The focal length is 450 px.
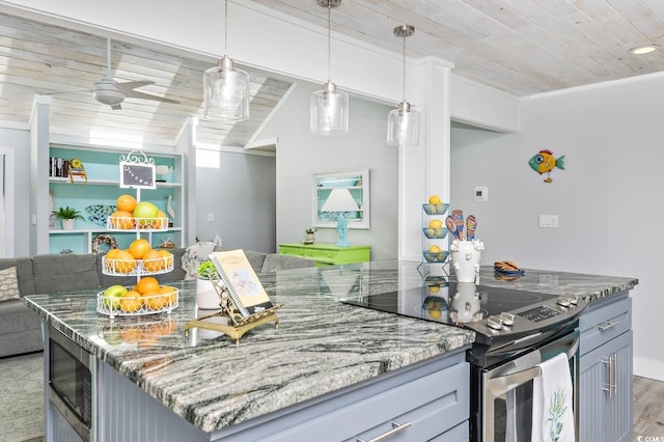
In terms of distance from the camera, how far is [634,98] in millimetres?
3703

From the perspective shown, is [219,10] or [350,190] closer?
[219,10]

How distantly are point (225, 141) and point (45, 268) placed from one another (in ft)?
11.0

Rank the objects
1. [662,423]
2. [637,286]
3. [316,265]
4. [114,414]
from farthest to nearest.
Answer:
[316,265]
[637,286]
[662,423]
[114,414]

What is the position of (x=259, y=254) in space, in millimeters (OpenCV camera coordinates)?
(-768, 359, 4801)

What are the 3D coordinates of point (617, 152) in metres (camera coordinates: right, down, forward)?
(2.42, -0.58, 3.81)

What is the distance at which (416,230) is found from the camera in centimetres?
348

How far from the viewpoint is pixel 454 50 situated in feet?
10.3

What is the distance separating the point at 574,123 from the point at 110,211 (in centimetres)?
566

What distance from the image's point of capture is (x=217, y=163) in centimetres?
704

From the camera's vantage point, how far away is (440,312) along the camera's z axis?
1.50m

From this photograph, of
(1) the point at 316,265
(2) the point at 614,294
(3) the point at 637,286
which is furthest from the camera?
(1) the point at 316,265

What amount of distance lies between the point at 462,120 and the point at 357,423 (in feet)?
10.9

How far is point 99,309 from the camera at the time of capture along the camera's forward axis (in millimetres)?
1483

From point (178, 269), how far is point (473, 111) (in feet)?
12.3

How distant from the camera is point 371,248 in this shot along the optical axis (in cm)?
491

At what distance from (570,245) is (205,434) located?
4044 millimetres

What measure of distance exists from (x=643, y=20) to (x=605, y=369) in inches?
76.8

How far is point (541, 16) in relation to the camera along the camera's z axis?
8.32 ft

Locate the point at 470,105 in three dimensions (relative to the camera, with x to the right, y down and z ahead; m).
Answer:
(1.20, -1.00, 3.90)

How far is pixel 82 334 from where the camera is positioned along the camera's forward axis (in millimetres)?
1260

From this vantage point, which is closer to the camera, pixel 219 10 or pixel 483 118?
pixel 219 10

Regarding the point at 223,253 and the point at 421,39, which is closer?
the point at 223,253
